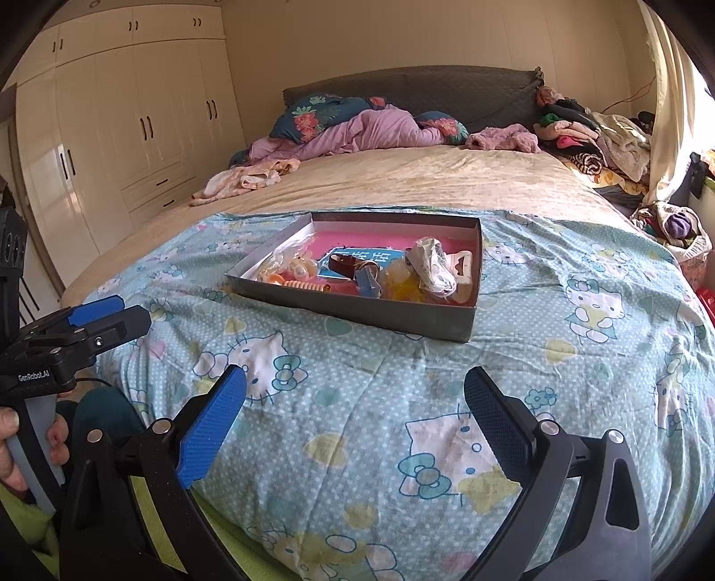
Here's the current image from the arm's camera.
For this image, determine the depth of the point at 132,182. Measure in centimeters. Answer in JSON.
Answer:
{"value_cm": 150.5}
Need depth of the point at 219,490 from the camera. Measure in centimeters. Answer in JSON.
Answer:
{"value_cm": 16.8}
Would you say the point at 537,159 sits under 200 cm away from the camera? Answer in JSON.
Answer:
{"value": true}
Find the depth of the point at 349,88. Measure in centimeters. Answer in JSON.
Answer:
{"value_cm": 174.4}
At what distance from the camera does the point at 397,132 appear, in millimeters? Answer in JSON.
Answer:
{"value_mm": 1332}
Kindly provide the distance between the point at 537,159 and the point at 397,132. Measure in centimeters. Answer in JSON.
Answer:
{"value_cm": 77.1}
